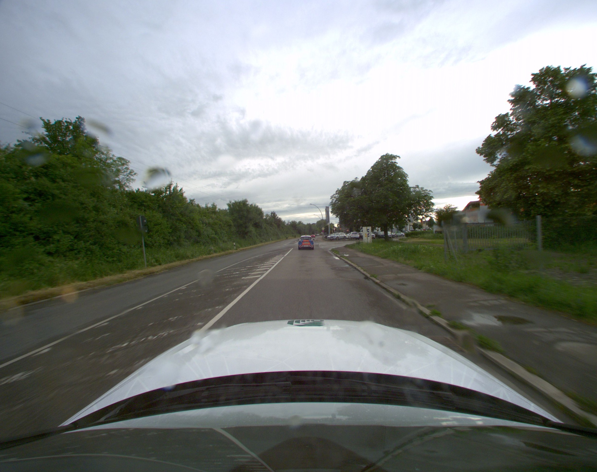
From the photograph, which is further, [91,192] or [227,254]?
[227,254]

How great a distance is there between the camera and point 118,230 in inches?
588

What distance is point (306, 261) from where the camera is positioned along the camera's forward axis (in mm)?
13012

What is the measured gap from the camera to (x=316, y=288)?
6.36 m

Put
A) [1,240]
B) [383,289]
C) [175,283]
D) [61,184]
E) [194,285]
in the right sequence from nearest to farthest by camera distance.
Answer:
[383,289], [194,285], [175,283], [1,240], [61,184]

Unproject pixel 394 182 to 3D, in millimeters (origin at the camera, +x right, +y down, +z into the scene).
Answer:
(10136, -5672, 24578)

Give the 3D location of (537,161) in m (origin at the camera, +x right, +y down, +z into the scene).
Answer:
(14.17, -4.35, 13.49)

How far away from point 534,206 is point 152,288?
69.0 feet

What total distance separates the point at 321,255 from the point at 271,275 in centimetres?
878

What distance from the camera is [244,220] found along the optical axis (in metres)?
41.4

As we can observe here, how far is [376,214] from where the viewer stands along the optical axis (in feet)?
82.2

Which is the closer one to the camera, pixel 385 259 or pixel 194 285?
pixel 194 285

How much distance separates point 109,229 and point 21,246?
4760 millimetres

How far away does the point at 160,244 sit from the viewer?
17.7 metres

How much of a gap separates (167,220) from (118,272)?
1127 centimetres

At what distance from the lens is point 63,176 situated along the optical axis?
14.5m

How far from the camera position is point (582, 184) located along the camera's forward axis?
42.0ft

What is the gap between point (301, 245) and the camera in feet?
77.4

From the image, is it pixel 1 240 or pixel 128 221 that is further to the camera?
pixel 128 221

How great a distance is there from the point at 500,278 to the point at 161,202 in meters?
25.7

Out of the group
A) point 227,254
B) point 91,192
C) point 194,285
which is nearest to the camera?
point 194,285

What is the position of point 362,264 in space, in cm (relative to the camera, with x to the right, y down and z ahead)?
(281, 137, 1048)

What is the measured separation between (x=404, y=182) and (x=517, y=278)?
72.4 feet
